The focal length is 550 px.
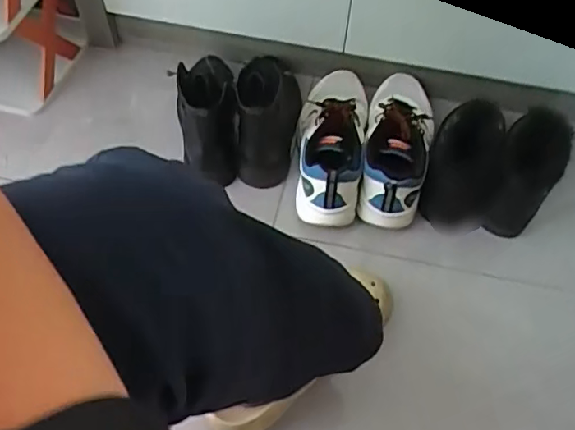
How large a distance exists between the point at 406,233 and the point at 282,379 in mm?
384

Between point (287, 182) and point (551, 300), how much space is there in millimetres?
419

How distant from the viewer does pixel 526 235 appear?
2.733 ft

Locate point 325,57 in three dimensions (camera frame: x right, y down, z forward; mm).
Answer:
(63, -260, 910)

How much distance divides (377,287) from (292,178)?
23.8cm

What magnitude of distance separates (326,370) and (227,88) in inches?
16.05

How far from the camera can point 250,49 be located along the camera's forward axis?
36.16 inches

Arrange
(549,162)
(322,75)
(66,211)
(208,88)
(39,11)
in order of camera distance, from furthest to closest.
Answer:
(39,11) → (322,75) → (208,88) → (549,162) → (66,211)

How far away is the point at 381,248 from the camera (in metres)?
0.820

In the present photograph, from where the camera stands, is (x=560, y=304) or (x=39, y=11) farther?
(x=39, y=11)

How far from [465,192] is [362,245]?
0.167m

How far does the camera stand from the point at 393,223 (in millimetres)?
809

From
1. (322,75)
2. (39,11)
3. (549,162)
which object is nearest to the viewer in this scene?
(549,162)

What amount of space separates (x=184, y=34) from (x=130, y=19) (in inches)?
3.88

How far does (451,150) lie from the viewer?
0.801 meters

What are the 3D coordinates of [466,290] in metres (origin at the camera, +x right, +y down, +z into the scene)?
(0.254, 0.108, 0.778)

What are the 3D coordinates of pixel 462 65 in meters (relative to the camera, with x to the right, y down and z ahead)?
(0.330, -0.282, 1.035)

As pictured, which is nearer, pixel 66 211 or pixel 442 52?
pixel 66 211

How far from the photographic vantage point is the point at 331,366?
0.555 meters

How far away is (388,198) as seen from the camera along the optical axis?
0.768 meters

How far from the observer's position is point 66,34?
104.8 cm

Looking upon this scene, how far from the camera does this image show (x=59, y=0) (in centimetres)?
114.6

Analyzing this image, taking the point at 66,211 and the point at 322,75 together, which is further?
the point at 322,75
